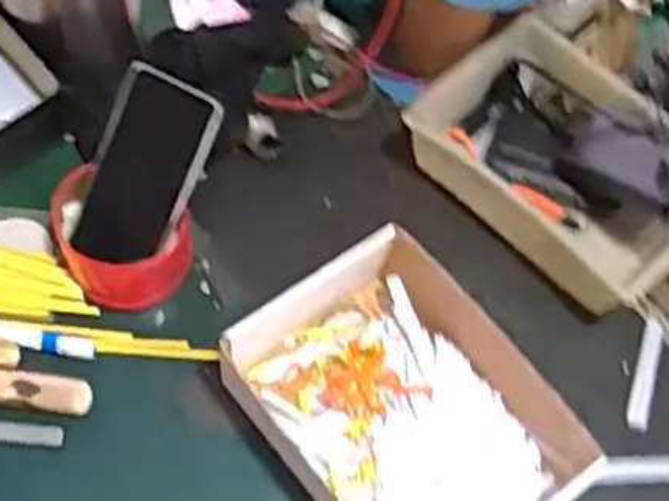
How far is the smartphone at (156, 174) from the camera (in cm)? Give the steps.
Edges: (178, 78), (109, 264)
Real size parallel to the image plane ≈ 15.2 cm
Apparent size = √((178 − 109)² + (264 − 78)²) = 198 px
Focal length ≈ 880 px
Distance from the camera = focal length × real size ÷ apparent size = 880 × 15.2 ÷ 198 = 67.6 cm
